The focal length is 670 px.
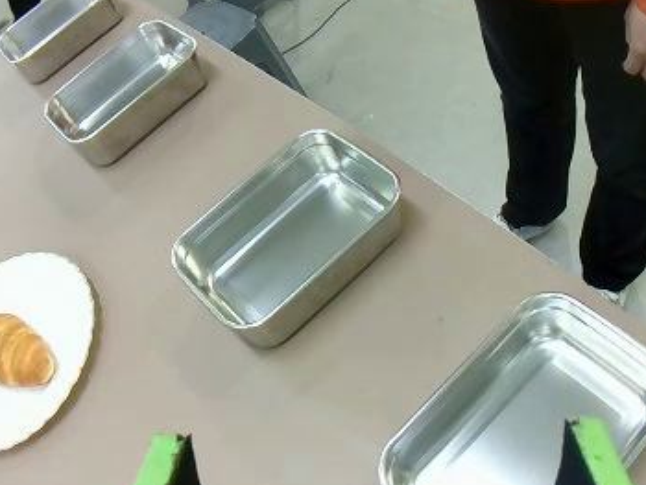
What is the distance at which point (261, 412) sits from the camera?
51.5cm

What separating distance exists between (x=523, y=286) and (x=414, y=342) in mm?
97

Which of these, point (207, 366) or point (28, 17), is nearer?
point (207, 366)

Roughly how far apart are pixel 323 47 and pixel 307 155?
5.482 feet

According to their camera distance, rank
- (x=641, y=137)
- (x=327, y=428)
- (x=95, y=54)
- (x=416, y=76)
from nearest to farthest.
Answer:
(x=327, y=428), (x=95, y=54), (x=641, y=137), (x=416, y=76)

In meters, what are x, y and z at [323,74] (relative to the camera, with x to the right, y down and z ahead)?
(0.001, -0.538, 2.087)

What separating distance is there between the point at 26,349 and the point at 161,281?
14.6cm

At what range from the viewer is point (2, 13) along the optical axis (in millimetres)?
3057

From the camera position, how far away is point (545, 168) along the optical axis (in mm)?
1332

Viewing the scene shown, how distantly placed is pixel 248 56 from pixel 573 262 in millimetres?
935

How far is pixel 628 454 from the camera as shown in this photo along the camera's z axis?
37.4cm

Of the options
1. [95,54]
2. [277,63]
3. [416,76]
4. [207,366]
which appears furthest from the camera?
[416,76]

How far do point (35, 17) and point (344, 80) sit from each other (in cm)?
123.9

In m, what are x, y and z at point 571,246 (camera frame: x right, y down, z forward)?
(0.586, 0.007, 1.499)

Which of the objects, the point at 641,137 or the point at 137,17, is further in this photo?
the point at 641,137

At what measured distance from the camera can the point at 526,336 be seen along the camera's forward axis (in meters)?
0.459

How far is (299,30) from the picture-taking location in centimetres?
225.5

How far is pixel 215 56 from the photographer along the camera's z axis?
0.793 meters

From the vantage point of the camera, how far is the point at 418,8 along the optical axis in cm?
214.6

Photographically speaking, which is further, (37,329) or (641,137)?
(641,137)

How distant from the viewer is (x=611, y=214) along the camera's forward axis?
114.5 cm

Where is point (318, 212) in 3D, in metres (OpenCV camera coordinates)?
(-0.004, -0.027, 0.611)

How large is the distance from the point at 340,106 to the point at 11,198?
134.8 centimetres
